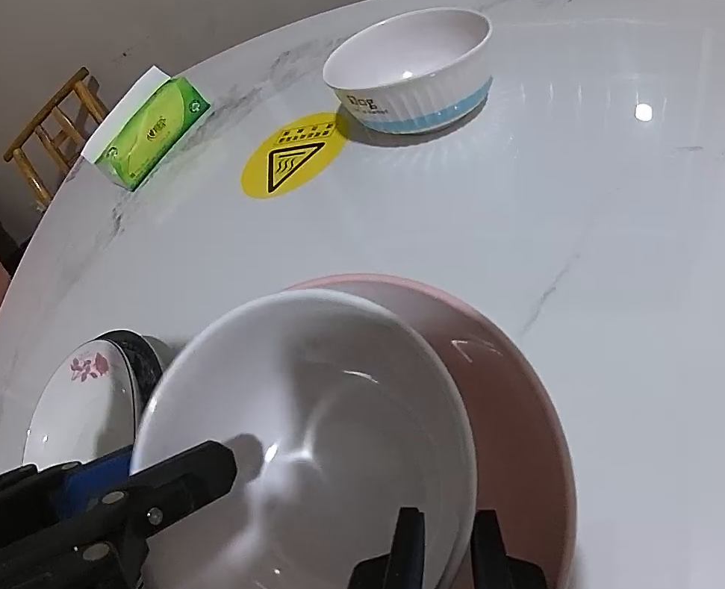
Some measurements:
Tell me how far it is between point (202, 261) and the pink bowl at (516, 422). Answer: 11.0 inches
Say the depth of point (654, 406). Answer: 6.3 inches
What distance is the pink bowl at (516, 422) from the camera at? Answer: 4.9 inches
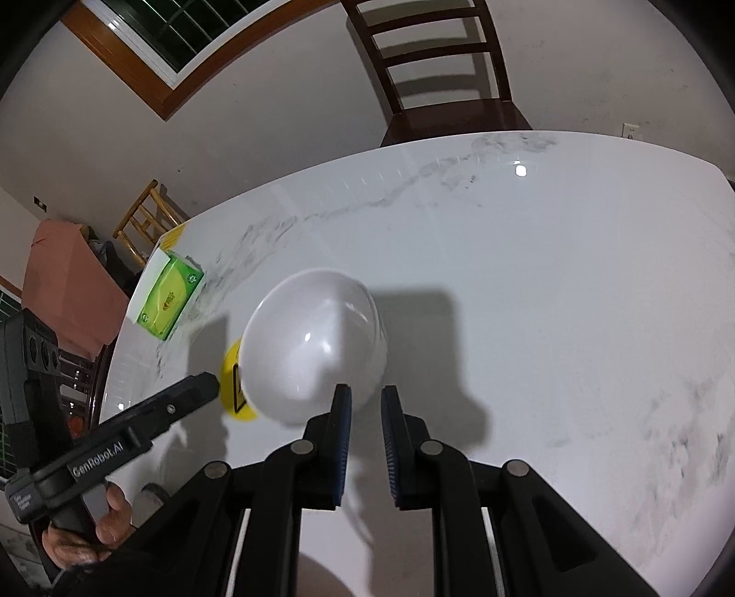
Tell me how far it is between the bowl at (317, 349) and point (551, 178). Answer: 11.4 inches
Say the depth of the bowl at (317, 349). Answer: 9.2 inches
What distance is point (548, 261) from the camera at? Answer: 7.6 inches
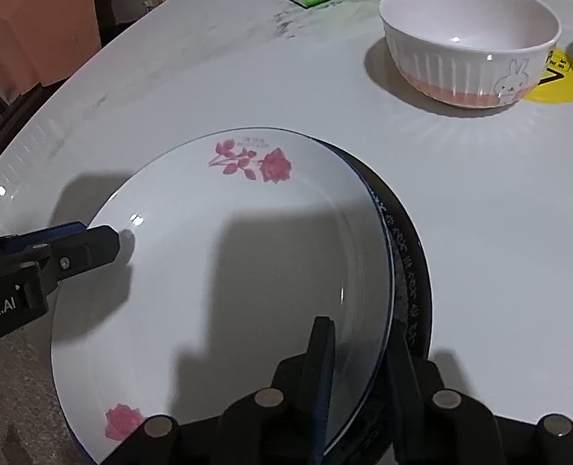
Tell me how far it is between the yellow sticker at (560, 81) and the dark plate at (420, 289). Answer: 8.6 inches
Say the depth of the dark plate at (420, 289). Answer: 4.8 inches
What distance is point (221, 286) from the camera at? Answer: 7.0 inches
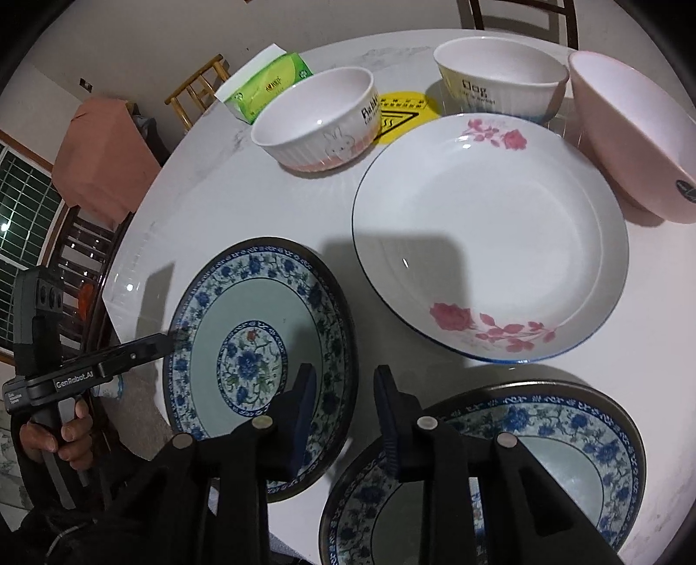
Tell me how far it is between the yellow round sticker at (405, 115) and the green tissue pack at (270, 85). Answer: 9.4 inches
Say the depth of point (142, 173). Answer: 57.1 inches
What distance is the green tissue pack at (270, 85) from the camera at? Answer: 11.5 inches
